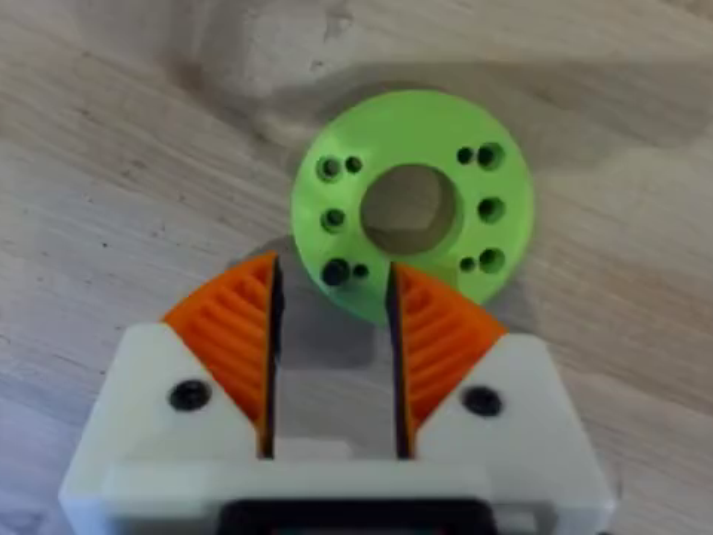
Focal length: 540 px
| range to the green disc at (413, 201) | 22 cm |
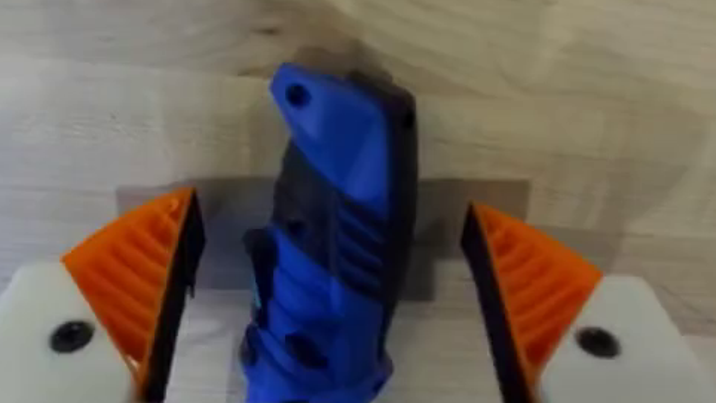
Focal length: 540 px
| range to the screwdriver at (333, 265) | 17 cm |
